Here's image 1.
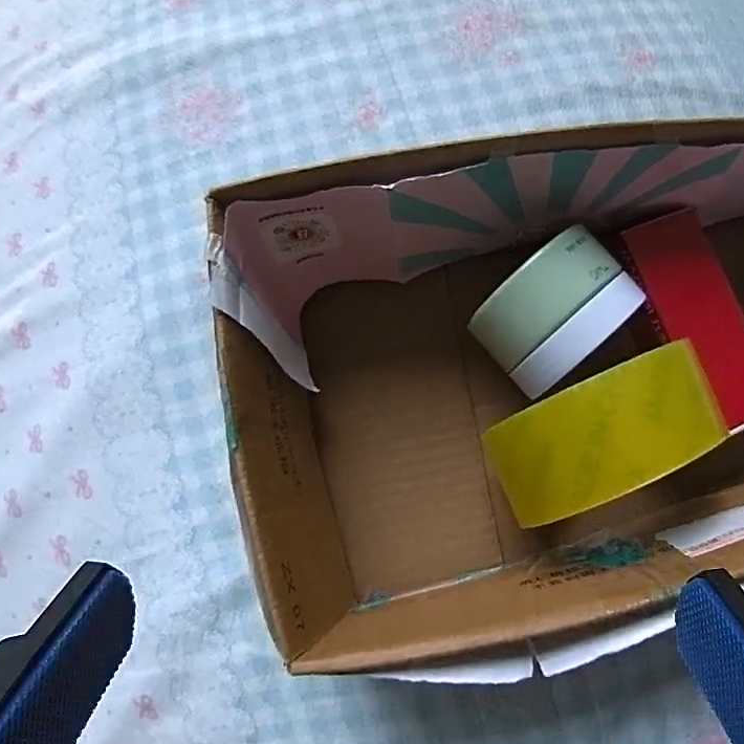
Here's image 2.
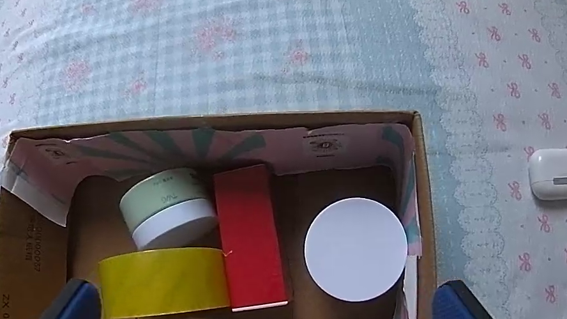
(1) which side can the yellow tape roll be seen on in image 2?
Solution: left
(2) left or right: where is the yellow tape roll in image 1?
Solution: right
